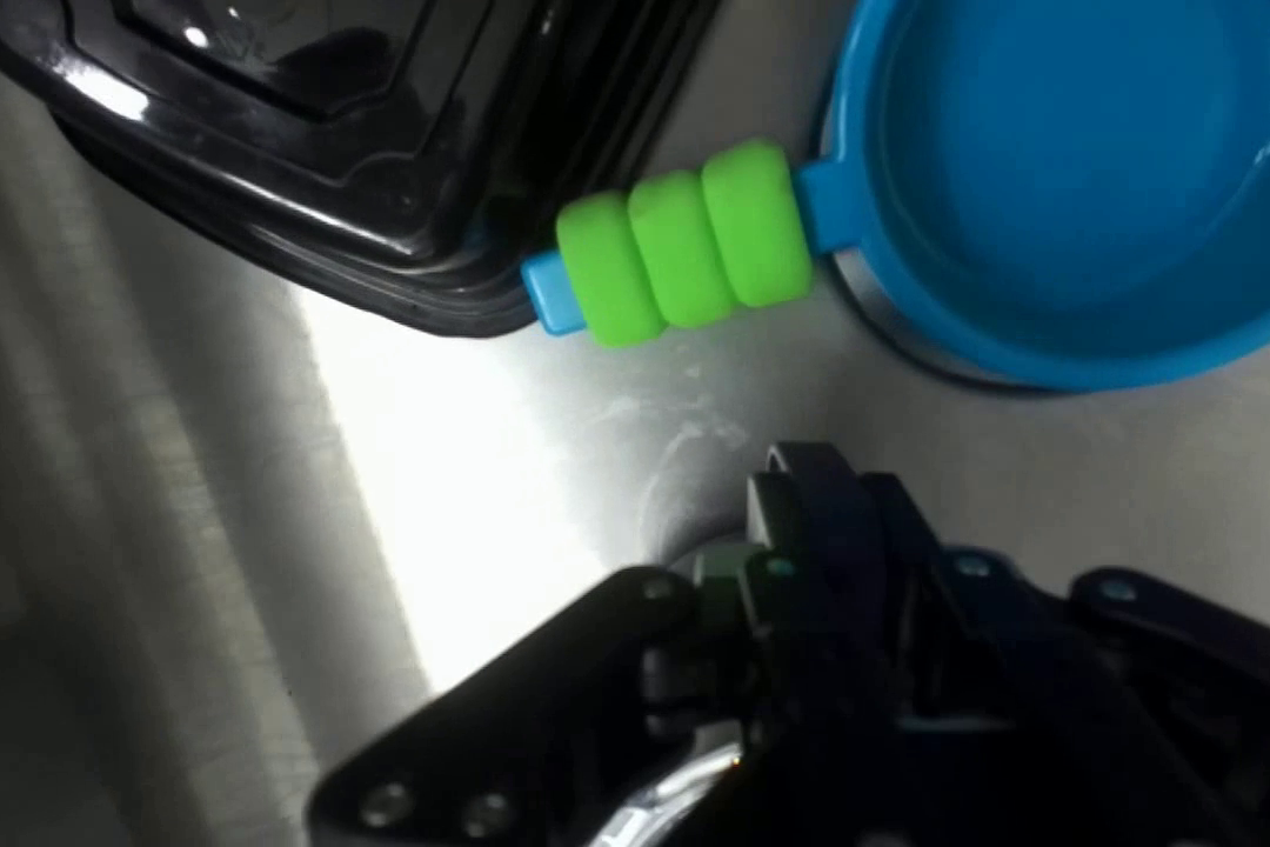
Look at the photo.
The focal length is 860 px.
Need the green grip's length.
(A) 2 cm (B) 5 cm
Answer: B
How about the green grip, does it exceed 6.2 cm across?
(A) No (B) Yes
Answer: A
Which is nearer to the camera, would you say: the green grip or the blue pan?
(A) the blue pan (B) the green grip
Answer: B
